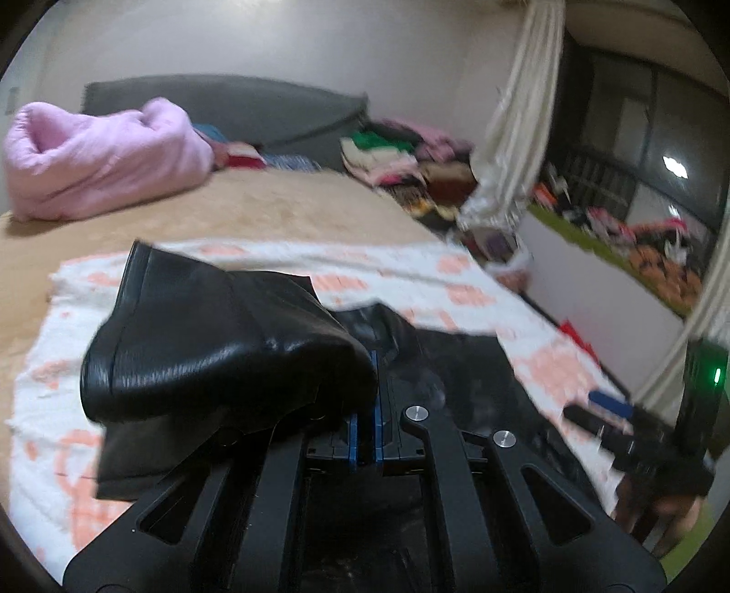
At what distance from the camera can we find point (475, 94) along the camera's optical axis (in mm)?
1953

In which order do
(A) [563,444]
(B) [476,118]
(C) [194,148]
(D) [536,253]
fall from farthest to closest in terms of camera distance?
(B) [476,118], (D) [536,253], (C) [194,148], (A) [563,444]

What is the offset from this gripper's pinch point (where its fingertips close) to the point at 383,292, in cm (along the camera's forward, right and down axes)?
(41.2, 3.5, -4.0)

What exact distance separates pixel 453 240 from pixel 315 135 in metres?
1.165

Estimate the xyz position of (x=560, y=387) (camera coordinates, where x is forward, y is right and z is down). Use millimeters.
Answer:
(401, 351, 167)

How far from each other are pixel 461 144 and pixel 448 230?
0.647 meters

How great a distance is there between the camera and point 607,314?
1.253m

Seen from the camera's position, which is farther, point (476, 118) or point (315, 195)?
point (476, 118)

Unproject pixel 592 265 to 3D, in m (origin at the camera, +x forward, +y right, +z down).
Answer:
(1.340, 1.425, -0.186)

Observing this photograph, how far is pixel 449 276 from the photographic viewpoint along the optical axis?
69.7cm

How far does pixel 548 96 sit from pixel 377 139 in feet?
4.247

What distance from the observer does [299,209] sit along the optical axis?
2.947ft

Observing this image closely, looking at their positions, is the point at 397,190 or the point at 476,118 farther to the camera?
the point at 476,118

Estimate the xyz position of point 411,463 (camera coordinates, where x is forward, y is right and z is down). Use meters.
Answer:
(0.068, 0.013, 0.047)

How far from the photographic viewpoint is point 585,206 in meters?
1.698

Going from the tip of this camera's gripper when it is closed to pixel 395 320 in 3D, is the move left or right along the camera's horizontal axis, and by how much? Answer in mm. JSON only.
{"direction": "right", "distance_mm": 45}

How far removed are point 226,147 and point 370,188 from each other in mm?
866

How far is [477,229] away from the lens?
1.676 m

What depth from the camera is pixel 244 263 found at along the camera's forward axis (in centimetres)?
46.8

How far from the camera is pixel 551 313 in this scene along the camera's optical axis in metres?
1.620

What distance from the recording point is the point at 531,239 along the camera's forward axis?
1729 millimetres

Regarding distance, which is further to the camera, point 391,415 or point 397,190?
point 397,190

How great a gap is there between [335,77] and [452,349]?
2.172m

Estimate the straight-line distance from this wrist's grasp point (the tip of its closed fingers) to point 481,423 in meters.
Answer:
0.241

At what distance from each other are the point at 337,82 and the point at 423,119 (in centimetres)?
83.2

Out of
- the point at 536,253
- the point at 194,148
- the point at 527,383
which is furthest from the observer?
the point at 536,253

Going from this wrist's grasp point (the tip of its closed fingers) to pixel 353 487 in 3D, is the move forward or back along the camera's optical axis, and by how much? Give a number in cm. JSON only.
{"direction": "forward", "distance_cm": 7.3}
